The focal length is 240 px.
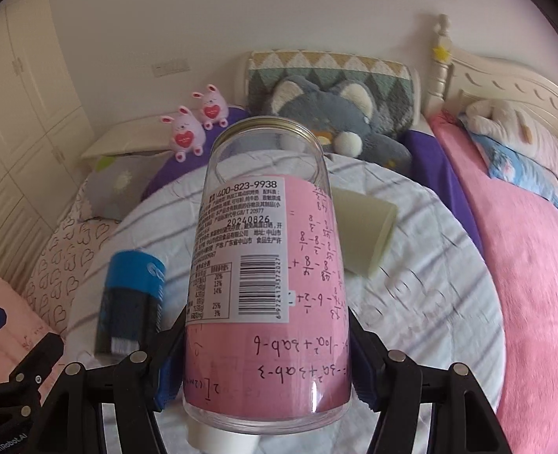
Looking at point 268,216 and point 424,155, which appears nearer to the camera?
point 268,216

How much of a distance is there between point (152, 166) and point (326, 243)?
102.6 centimetres

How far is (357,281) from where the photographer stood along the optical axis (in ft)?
0.795

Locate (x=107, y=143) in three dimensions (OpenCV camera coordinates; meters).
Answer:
(-1.059, -0.555, 1.174)

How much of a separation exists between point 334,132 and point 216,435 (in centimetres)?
83.7

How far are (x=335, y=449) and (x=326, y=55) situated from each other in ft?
3.702

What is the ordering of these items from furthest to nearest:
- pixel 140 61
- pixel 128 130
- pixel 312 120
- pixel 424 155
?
pixel 128 130
pixel 140 61
pixel 312 120
pixel 424 155

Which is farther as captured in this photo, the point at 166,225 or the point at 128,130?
the point at 128,130

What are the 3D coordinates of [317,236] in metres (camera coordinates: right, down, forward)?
(0.014, 0.003, 0.090)

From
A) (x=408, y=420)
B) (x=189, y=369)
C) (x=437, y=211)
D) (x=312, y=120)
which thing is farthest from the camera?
(x=312, y=120)

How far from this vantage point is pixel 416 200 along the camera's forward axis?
12.37 inches

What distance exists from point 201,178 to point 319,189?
30.8 cm

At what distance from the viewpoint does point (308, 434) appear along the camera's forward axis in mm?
146

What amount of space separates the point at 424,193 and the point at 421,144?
515mm

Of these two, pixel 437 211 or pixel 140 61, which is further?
pixel 140 61

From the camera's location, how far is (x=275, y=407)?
0.057 meters

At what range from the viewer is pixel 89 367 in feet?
0.573

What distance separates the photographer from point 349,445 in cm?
13.4

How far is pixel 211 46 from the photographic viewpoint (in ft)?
3.079

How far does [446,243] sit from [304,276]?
283mm

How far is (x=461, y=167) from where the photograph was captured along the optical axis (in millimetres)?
642

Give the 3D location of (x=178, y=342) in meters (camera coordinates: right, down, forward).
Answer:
(-0.037, 0.042, 0.077)

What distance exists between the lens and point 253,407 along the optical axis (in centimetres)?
5.7
